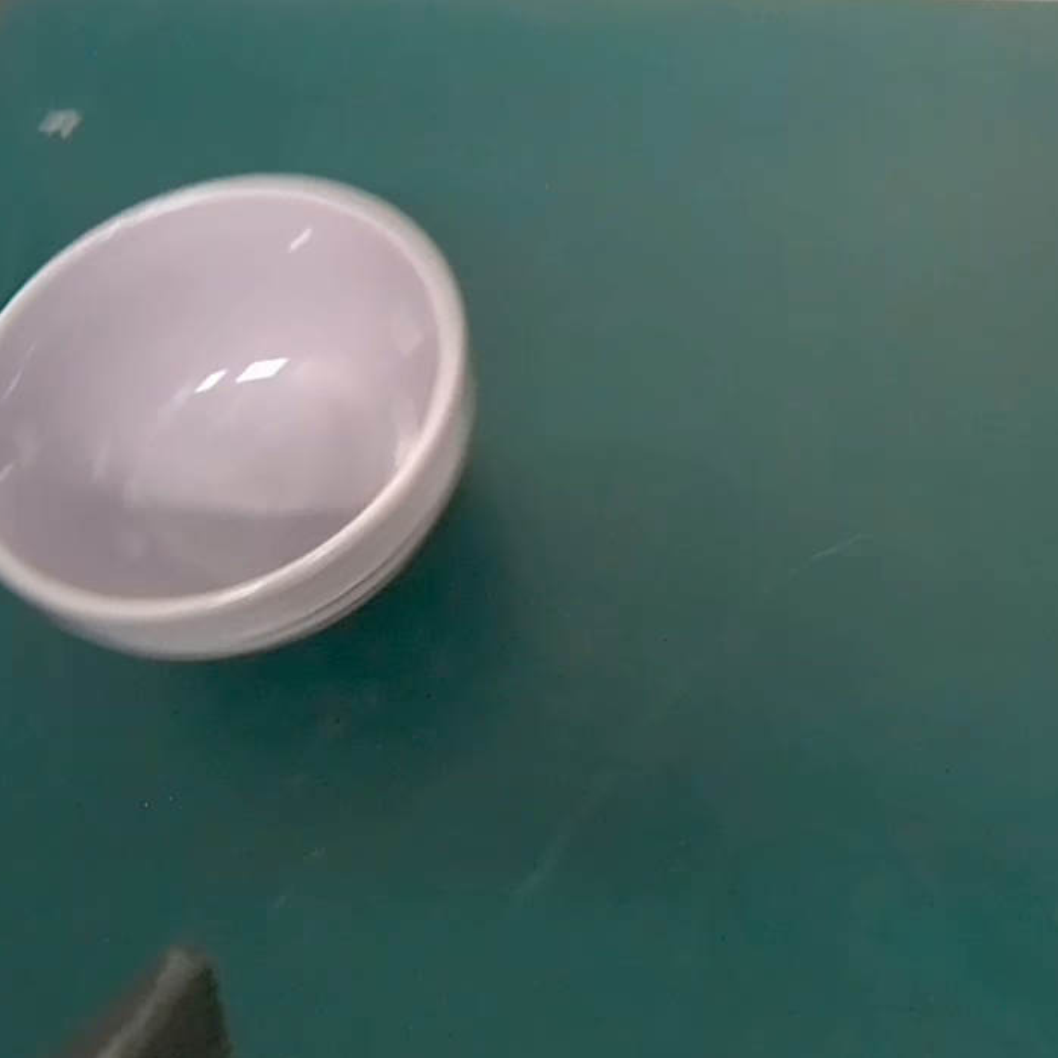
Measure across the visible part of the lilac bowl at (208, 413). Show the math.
Physical span: about 11.8 cm
Edge pixels: (71, 629), (370, 197)
Span in the image = sqrt((370 - 71)^2 + (629 - 197)^2) = 525 px
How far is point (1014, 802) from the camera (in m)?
0.24
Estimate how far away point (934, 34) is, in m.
0.39
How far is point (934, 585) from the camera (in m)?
0.27
